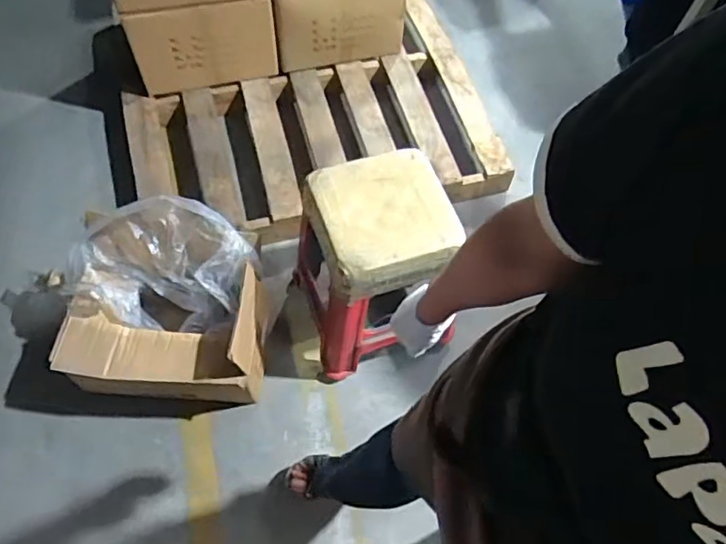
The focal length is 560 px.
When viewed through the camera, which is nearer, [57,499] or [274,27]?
[57,499]

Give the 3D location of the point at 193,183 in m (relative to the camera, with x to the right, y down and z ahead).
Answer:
(-0.545, -0.285, 1.816)

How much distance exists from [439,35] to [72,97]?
1394 millimetres

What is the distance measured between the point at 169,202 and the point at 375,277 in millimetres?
540

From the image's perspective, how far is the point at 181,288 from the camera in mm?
1407

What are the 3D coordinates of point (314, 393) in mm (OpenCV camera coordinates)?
(-129, 326, 1508)

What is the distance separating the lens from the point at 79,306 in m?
1.361

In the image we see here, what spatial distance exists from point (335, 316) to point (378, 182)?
43.3 centimetres

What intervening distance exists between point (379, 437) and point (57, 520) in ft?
2.734

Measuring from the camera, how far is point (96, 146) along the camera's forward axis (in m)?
2.205

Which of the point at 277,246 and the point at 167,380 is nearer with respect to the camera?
the point at 167,380

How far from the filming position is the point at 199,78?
1.919 meters

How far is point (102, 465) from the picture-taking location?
1410mm

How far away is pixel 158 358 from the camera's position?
1.319m

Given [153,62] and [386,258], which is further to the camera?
[153,62]

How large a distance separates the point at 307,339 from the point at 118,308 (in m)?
0.491

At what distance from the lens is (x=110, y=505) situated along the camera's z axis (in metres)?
1.351

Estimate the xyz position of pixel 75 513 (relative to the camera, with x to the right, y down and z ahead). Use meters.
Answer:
(-0.682, 0.573, 1.351)

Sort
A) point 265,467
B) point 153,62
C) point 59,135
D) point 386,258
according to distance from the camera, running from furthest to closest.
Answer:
point 59,135
point 153,62
point 265,467
point 386,258

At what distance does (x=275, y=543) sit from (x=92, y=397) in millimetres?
602

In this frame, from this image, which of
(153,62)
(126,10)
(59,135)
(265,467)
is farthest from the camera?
(59,135)

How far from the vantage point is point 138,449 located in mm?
1418

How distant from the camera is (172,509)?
1.373 meters
